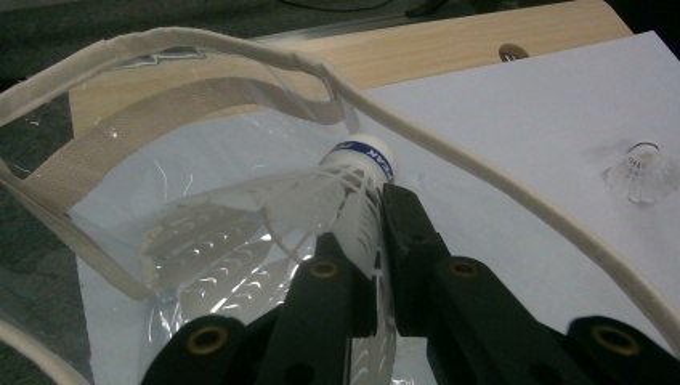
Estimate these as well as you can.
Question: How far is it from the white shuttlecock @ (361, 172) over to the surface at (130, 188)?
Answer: 25.6 cm

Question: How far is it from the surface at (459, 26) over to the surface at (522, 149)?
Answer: 21.1 cm

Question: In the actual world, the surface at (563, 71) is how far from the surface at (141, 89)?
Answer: 51.6 cm

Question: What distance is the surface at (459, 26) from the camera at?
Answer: 49.0 cm

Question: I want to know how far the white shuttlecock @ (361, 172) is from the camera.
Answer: 13.6 cm

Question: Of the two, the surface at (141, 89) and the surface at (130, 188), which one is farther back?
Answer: the surface at (141, 89)

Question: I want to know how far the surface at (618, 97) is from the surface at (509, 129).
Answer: 19.1 cm

